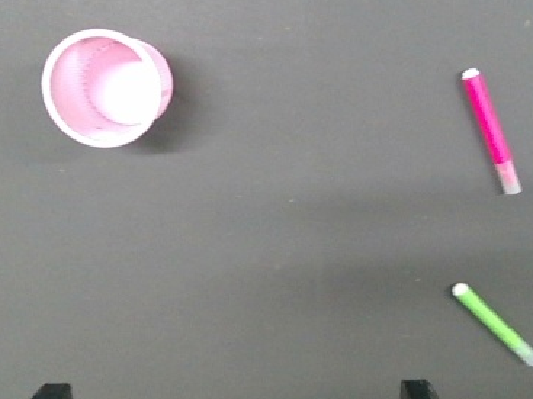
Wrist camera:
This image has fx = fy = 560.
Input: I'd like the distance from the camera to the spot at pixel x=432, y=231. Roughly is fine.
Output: 57 cm, roughly.
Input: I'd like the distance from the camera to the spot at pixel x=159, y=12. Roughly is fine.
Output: 51 cm, roughly.
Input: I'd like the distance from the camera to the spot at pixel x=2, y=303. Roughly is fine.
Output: 58 cm, roughly.
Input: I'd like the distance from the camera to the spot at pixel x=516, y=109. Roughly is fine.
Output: 55 cm, roughly.
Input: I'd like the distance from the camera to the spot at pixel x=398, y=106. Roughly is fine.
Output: 54 cm, roughly.
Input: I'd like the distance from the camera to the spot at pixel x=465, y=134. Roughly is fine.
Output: 55 cm, roughly.
